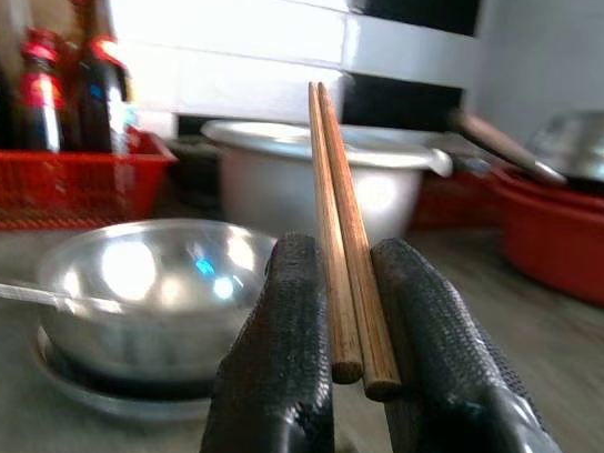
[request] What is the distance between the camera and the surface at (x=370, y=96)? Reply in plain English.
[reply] As far as I can tell, the surface at (x=370, y=96) is 32.4 inches from the camera.
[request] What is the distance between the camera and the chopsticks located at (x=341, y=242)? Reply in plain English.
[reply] As far as I can tell, the chopsticks located at (x=341, y=242) are 4.1 inches from the camera.
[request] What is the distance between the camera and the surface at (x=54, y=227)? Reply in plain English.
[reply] As far as I can tell, the surface at (x=54, y=227) is 18.7 inches from the camera.
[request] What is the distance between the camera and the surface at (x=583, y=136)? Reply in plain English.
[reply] As far as I can tell, the surface at (x=583, y=136) is 17.9 inches from the camera.
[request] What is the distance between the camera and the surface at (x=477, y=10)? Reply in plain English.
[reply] As far as I can tell, the surface at (x=477, y=10) is 33.5 inches from the camera.
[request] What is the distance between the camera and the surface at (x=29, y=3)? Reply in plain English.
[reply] As far as I can tell, the surface at (x=29, y=3) is 20.6 inches from the camera.
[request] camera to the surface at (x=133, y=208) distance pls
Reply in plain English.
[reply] The depth at the surface at (x=133, y=208) is 19.6 inches.
